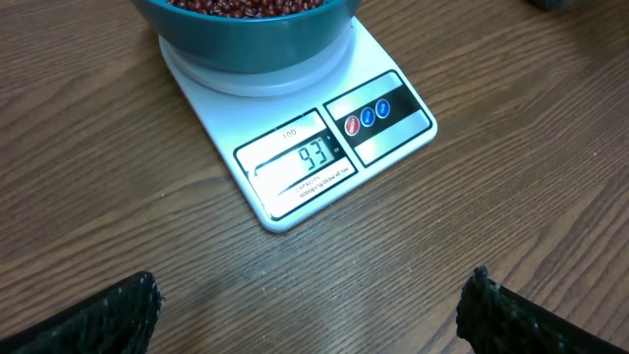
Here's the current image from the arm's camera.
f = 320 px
If the gripper moves 0.079 m in the direction it points, is it still short of the bowl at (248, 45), or not? Answer: Yep.
Is the bowl right of the gripper or left of it? Answer: Left.
Still short of the white scale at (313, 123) after the jaws advance 0.2 m straight ahead? Answer: Nope.
In the wrist cam view, is the white scale up or down from where the gripper points, and by how much? Answer: 0.008 m up.
what's the side-to-side gap from the fingers to the white scale Answer: 0.002 m to the left.
